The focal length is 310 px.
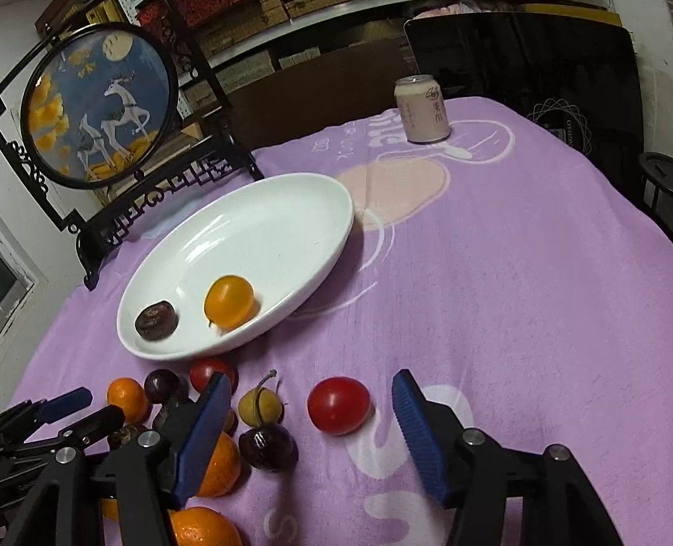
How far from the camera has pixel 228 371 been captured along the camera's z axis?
191mm

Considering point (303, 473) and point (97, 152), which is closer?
point (303, 473)

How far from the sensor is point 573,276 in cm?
16.2

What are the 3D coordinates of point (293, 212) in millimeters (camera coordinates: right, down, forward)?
(-45, -65, 332)

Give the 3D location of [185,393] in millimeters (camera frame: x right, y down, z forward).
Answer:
(-109, 87, 198)

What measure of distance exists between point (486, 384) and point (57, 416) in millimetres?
316

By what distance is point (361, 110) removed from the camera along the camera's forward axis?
101.2cm

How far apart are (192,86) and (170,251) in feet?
3.50

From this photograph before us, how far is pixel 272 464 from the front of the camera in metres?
0.13

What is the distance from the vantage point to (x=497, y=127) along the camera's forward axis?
35.6cm

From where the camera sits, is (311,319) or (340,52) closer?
(311,319)

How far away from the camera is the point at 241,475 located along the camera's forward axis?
14.5cm

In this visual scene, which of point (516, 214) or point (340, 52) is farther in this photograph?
point (340, 52)

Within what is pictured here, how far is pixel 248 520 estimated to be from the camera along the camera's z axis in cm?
12.4

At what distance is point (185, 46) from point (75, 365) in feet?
1.66

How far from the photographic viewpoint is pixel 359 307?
213 mm

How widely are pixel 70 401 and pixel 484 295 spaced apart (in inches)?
13.05

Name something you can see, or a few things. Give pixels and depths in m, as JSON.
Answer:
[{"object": "red tomato", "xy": [338, 405], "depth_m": 0.140}, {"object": "drink can", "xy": [421, 109], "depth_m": 0.357}, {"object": "white oval plate", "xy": [343, 209], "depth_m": 0.266}, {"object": "framed round deer screen", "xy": [101, 102], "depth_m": 0.354}]
